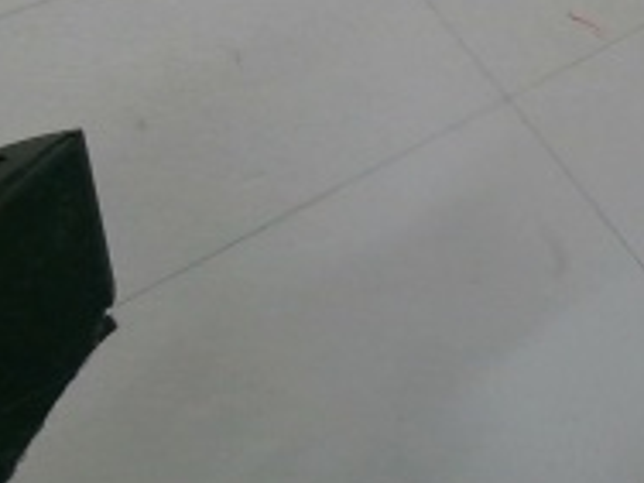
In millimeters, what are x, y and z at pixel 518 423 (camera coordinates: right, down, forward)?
(48, 44, 175)

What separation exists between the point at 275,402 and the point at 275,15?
11.4 centimetres

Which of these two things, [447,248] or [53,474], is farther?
[447,248]

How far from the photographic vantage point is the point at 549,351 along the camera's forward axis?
182mm

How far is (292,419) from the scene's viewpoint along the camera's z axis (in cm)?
17.5

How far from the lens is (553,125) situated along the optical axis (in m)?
0.21

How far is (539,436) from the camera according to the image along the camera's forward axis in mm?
174

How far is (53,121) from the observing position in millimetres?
205

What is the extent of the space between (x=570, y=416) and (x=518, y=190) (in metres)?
0.06

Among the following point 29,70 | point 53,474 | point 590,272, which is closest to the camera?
point 53,474

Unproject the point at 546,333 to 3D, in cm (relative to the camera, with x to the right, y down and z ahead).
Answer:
(5.7, 2.4, 18.4)

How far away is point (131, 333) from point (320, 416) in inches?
1.90

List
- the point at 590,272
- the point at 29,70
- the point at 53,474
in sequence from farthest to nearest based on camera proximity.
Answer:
the point at 29,70 > the point at 590,272 > the point at 53,474

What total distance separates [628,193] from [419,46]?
0.246 ft

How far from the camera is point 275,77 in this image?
21.3 centimetres

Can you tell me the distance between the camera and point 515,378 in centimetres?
17.9

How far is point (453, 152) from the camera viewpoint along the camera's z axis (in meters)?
0.20

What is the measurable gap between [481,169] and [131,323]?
99 mm

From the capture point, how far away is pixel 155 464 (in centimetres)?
17.0

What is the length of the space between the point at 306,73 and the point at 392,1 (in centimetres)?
3.8

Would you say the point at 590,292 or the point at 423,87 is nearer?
the point at 590,292

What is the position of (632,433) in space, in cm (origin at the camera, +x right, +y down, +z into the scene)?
(7.6, 4.7, 17.4)

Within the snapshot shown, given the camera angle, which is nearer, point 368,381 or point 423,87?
point 368,381
